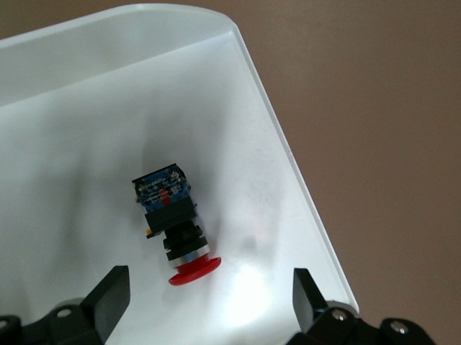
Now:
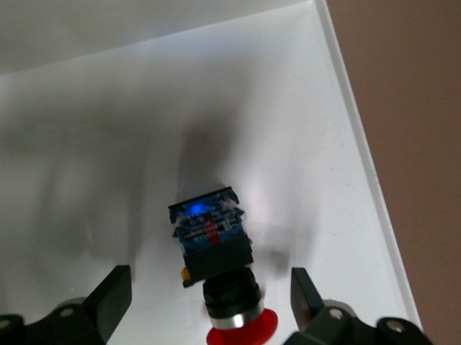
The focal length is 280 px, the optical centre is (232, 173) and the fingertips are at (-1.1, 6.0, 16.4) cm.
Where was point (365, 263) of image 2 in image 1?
[292, 219]
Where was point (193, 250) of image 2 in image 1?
[151, 210]
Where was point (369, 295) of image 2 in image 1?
[298, 244]
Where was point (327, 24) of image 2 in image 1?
[243, 48]
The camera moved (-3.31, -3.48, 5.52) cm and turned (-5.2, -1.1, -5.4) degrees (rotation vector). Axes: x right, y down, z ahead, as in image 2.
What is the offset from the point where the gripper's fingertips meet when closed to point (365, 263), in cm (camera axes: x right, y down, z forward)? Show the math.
In image 1: (292, 219)
Lens distortion: small
Corrected for the turn = (292, 219) rotated by (5.2, 1.1, 5.4) degrees = (294, 199)
Disparity in x = 294 - 365 = -71 px
Pixels from centre = 294 - 232 = 62 px
Depth = (focal length * move right - pixels from centre * move ahead) / disparity = (280 * (-3.31) - 62 * 5.52) / (-71) = (-926.8 - 342.24) / (-71) = -1269.04 / (-71) = 17.9 cm
Right of the camera = (x - centre x) * depth / focal length = (365 - 232) * 17.9 / 280 = 8.5 cm
Down from the camera = (y - centre y) * depth / focal length = (263 - 173) * 17.9 / 280 = 5.8 cm
From the fingertips = (right, down, depth) - fingertips = (8.5, 5.8, 17.9) - (-1.1, 6.0, 16.4) = (9.6, -0.2, 1.5) cm
If I closed now, would that point be between the fingertips? no
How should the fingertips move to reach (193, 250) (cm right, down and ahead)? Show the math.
In image 1: (151, 210)
Lens distortion: small
Corrected for the turn = (151, 210) rotated by (5.2, 1.1, 5.4) degrees = (155, 177)
Disparity in y = 177 - 250 = -73 px
Pixels from centre = 177 - 173 = 4 px
Depth = (focal length * move down - pixels from centre * move ahead) / disparity = (280 * (-3.48) - 4 * 5.52) / (-73) = (-974.4 - 22.08) / (-73) = -996.48 / (-73) = 13.7 cm
Right of the camera = (x - centre x) * depth / focal length = (193 - 232) * 13.7 / 280 = -1.9 cm
Down from the camera = (y - centre y) * depth / focal length = (250 - 173) * 13.7 / 280 = 3.8 cm
From the fingertips = (right, down, depth) - fingertips = (-1.9, 3.8, 13.7) - (-1.1, 6.0, 16.4) = (-0.8, -2.2, -2.7) cm
If I closed now, would that point be between the fingertips? no
